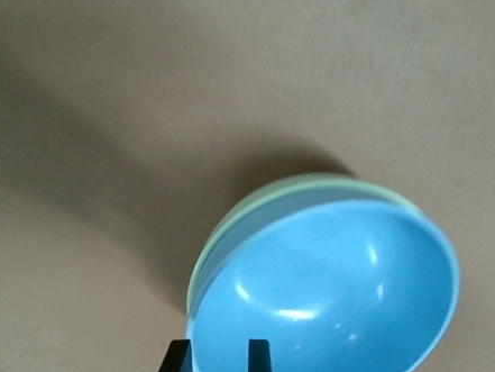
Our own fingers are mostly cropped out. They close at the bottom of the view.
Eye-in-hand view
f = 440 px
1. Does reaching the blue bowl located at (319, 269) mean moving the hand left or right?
That's right.
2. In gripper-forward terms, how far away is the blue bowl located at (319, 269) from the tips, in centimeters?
That'd be 9.3 cm.
